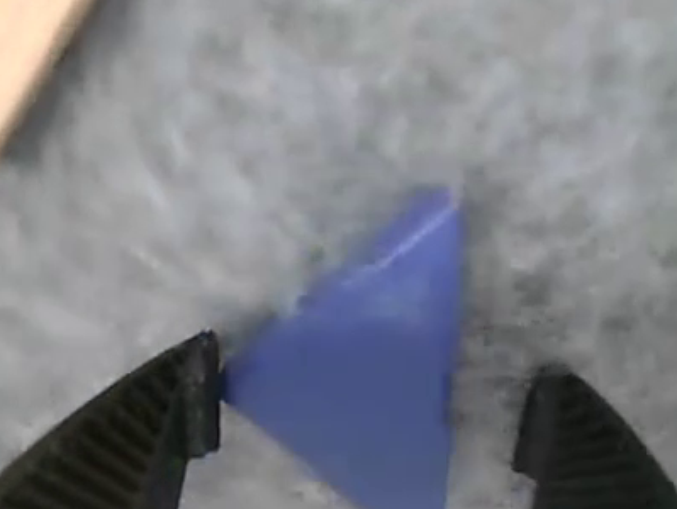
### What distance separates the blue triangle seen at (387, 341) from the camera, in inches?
4.1 in

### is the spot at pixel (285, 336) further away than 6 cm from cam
yes

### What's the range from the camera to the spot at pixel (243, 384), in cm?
11.2 cm

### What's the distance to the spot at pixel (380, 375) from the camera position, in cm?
10.7 cm

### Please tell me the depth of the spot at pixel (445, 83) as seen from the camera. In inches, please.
3.7 in

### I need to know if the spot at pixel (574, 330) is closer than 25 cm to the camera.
yes

